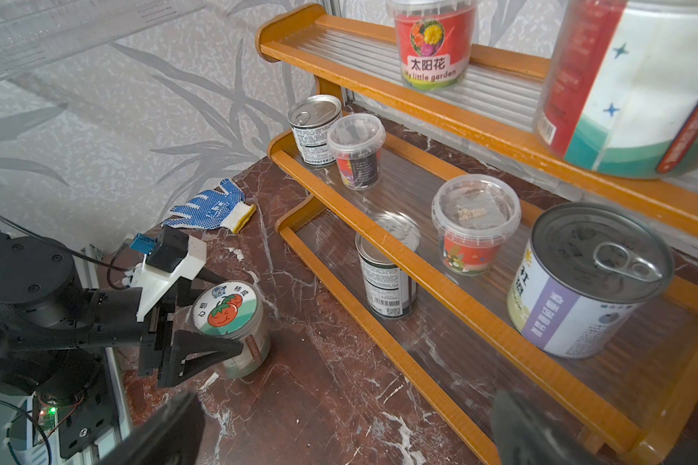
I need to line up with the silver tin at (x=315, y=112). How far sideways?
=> left 4.6 cm
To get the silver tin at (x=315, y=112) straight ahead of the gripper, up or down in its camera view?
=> up
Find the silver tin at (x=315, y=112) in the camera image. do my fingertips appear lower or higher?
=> lower
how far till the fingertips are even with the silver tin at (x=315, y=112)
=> roughly 37.8 cm
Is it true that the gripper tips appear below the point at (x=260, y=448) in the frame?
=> no
